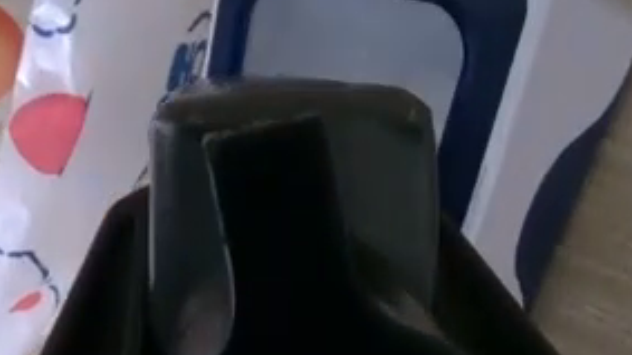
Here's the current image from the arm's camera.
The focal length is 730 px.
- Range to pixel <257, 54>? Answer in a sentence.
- The camera's distance to pixel <257, 54> comes out to 19.3 cm.
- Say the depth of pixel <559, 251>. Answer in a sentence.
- Pixel <559, 251> is at a depth of 20.6 cm.
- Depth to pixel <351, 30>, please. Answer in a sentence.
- Pixel <351, 30> lies at roughly 17.7 cm from the camera.
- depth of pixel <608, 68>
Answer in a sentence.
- The distance from the camera to pixel <608, 68> is 19.0 cm.
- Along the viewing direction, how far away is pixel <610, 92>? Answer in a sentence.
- In camera coordinates, pixel <610, 92> has a depth of 19.7 cm.
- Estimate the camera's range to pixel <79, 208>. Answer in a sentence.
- By my estimate, pixel <79, 208> is 21.9 cm from the camera.
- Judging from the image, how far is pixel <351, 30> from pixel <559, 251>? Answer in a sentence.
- Between pixel <351, 30> and pixel <559, 251>, the distance is 8.3 cm.
